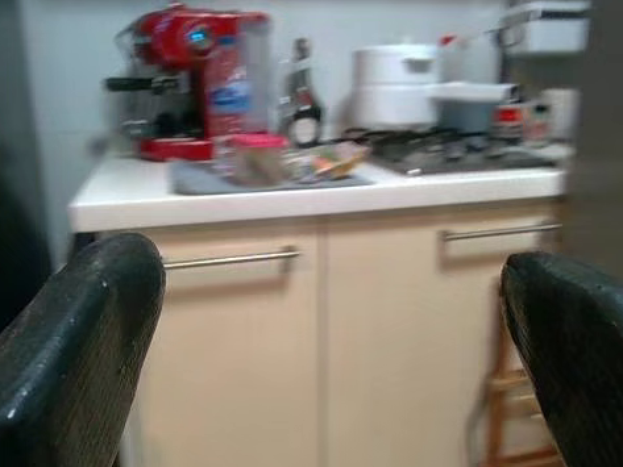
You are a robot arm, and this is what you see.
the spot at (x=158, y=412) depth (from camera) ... 78.1 centimeters.
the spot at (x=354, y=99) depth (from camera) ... 113.5 centimeters.
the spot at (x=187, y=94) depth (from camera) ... 108.4 centimeters.
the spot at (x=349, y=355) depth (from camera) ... 86.0 centimeters.
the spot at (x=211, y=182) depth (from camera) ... 79.6 centimeters.
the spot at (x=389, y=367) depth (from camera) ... 89.0 centimeters.
